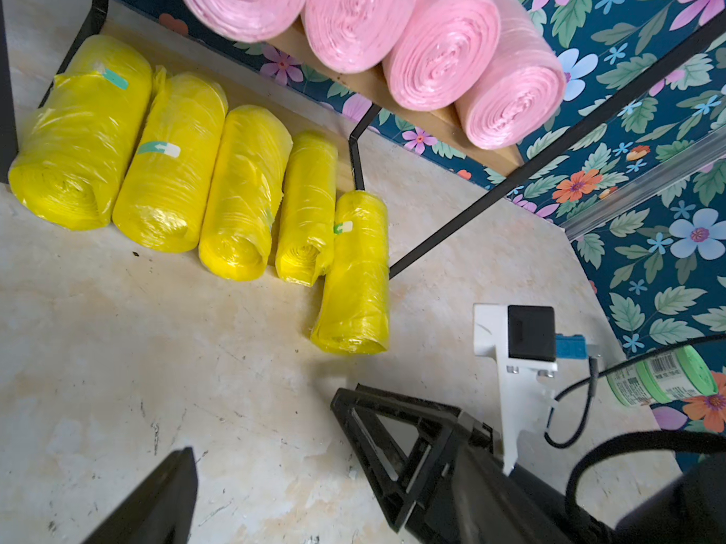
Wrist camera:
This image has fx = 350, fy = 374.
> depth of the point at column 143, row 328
around 22 centimeters
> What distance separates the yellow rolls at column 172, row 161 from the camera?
around 22 centimeters
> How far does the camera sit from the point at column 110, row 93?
around 22 centimeters
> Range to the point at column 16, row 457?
around 16 centimeters
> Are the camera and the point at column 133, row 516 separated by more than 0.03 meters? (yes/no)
yes
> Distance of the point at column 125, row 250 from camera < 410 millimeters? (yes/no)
yes
